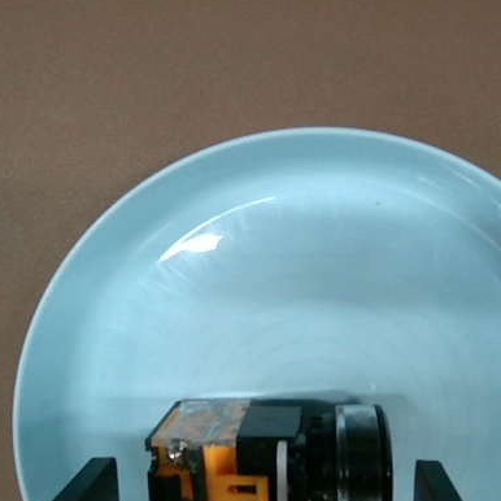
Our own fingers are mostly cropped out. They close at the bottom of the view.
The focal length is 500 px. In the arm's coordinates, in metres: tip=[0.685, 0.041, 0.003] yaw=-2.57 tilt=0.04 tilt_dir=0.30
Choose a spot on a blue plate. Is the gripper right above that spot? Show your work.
Blue plate: at (319, 240)
Where the gripper would land: (266, 487)
Error right in the picture ≈ 0.018 m
Error up in the picture ≈ 0.080 m
Picture right, in the arm's axes = (cos(yaw), sin(yaw)) = (cos(-2.57), sin(-2.57)) = (-0.841, -0.541)
Picture up, in the arm's axes = (-sin(yaw), cos(yaw)) = (0.541, -0.841)
Move = error right × picture right + error up × picture up = 0.018 × (-0.841, -0.541) + 0.080 × (0.541, -0.841) = (0.028, -0.077) m
Target = tip + move = (0.685, 0.041) + (0.028, -0.077) = (0.713, -0.036) m
Distance to move = √(0.028² + (-0.077)²) = 0.082 m
Lined up (within 0.02 m)? 0.082 ≥ 0.02, so no
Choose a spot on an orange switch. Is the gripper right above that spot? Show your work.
Orange switch: at (270, 471)
Where the gripper would land: (266, 487)
Error right in the picture ≈ 0.004 m
Error up in the picture ≈ 0.018 m
Picture right, in the arm's axes = (cos(yaw), sin(yaw)) = (cos(-2.57), sin(-2.57)) = (-0.841, -0.541)
Picture up, in the arm's axes = (-sin(yaw), cos(yaw)) = (0.541, -0.841)
Move = error right × picture right + error up × picture up = 0.004 × (-0.841, -0.541) + 0.018 × (0.541, -0.841) = (0.006, -0.017) m
Target = tip + move = (0.685, 0.041) + (0.006, -0.017) = (0.691, 0.024) m
Distance to move = √(0.006² + (-0.017)²) = 0.018 m
Lined up (within 0.02 m)? 0.018 < 0.02, so yes
